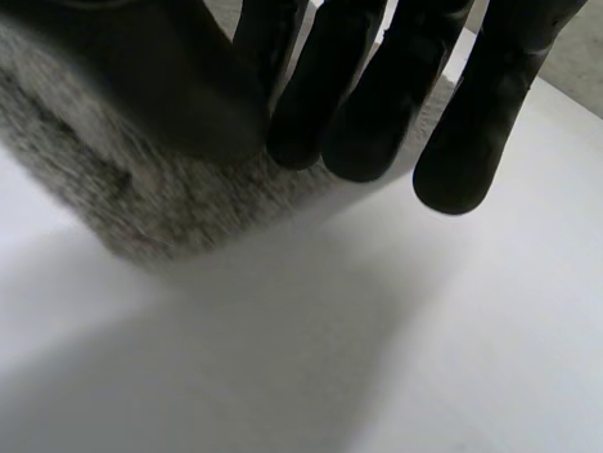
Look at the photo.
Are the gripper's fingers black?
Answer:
Yes, the fingers are black.
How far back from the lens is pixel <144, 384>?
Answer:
0.112 m
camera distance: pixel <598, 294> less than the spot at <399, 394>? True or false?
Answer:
false
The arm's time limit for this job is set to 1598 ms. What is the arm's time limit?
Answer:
1598 ms
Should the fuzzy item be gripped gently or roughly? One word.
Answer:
Gently
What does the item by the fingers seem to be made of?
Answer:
Soft, fluffy fabric
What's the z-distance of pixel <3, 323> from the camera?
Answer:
0.107 m
